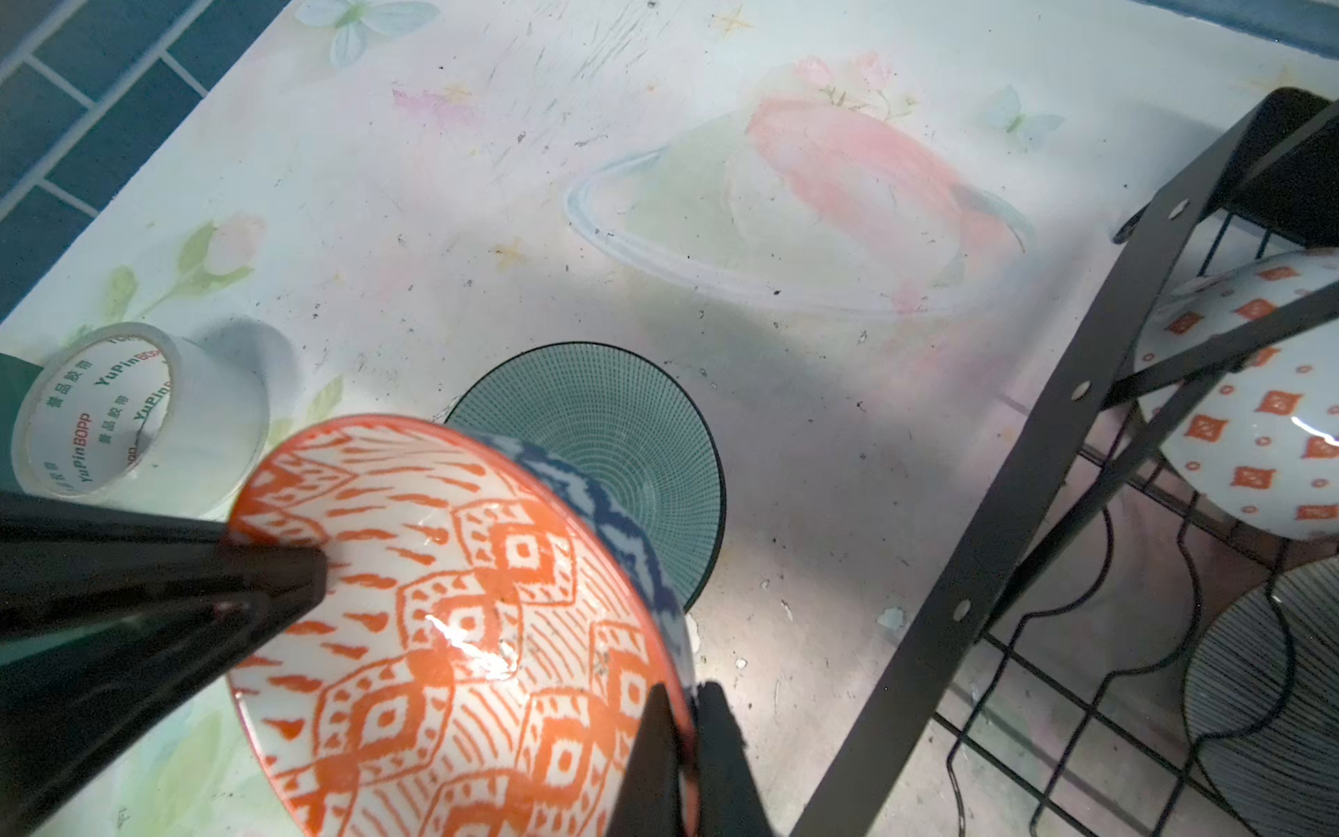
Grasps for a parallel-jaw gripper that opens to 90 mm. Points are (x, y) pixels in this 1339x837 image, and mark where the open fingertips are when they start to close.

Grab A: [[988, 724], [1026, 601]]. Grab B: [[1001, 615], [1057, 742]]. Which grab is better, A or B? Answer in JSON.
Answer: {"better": "A", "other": "slips"}

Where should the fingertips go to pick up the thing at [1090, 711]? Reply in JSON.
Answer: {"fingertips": [[1015, 707], [1038, 647]]}

